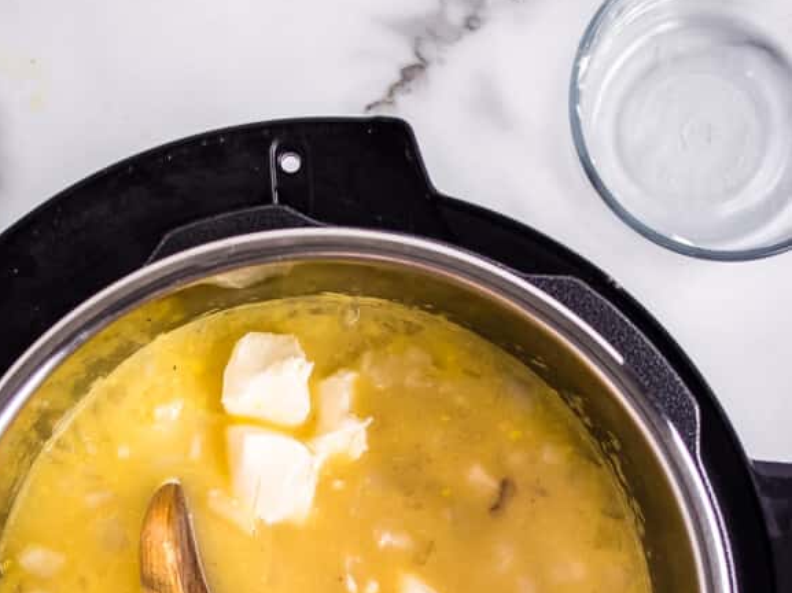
* **grip width for the cream cheese chunk seen at [271, 474] (centimeters):** 3
* **Euclidean the cream cheese chunk seen at [271, 474]–the stainless steel inner pot seen at [607, 419] (centimeters):** 10
